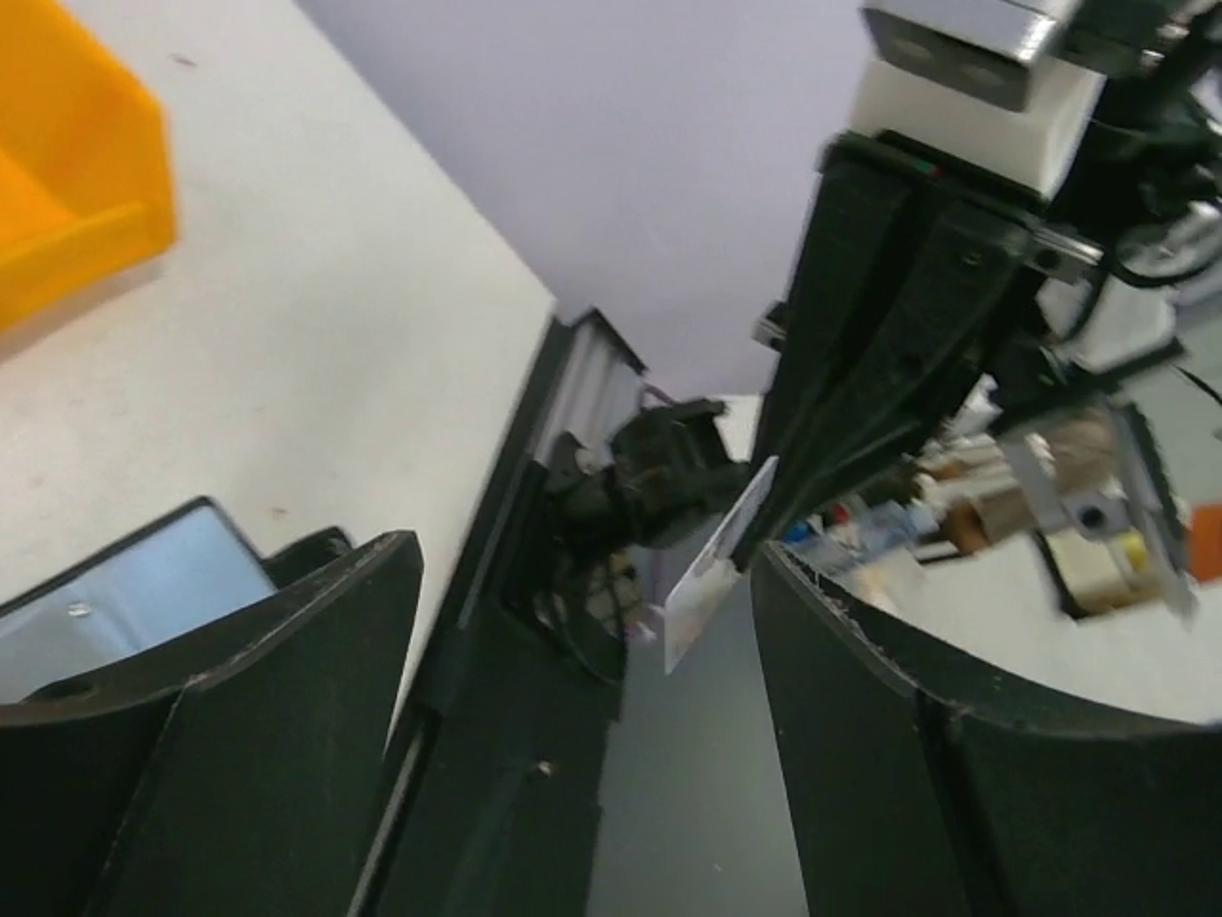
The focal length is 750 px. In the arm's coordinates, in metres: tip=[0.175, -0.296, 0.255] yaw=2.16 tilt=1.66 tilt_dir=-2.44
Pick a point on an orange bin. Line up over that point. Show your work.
Orange bin: at (86, 191)
Going straight down, the gripper lands at: (65, 840)
Gap right in the picture ≈ -0.138 m, after correcting for the viewing angle (in raw pixels, the point is right of the landing spot)
Gap up in the picture ≈ 0.245 m
Picture right, in the arm's axes = (cos(yaw), sin(yaw)) = (cos(2.16), sin(2.16)) = (-0.556, 0.831)
Picture up, in the arm's axes = (-sin(yaw), cos(yaw)) = (-0.831, -0.556)
Move = gap right × picture right + gap up × picture up = -0.138 × (-0.556, 0.831) + 0.245 × (-0.831, -0.556) = (-0.127, -0.251) m
Target = tip + move = (0.175, -0.296) + (-0.127, -0.251) = (0.048, -0.547) m
Distance to move = √((-0.127)² + (-0.251)²) = 0.281 m
Lined up before the move (within 0.02 m)? 0.281 ≥ 0.02, so no
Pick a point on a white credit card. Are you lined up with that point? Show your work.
White credit card: at (711, 577)
Going straight down, the gripper lands at: (65, 840)
Gap right in the picture ≈ 0.079 m
Gap up in the picture ≈ 0.053 m
Picture right, in the arm's axes = (cos(yaw), sin(yaw)) = (cos(2.16), sin(2.16)) = (-0.556, 0.831)
Picture up, in the arm's axes = (-sin(yaw), cos(yaw)) = (-0.831, -0.556)
Move = gap right × picture right + gap up × picture up = 0.079 × (-0.556, 0.831) + 0.053 × (-0.831, -0.556) = (-0.088, 0.036) m
Target = tip + move = (0.175, -0.296) + (-0.088, 0.036) = (0.087, -0.260) m
Distance to move = √((-0.088)² + 0.036²) = 0.095 m
Lined up (within 0.02 m)? 0.095 ≥ 0.02, so no
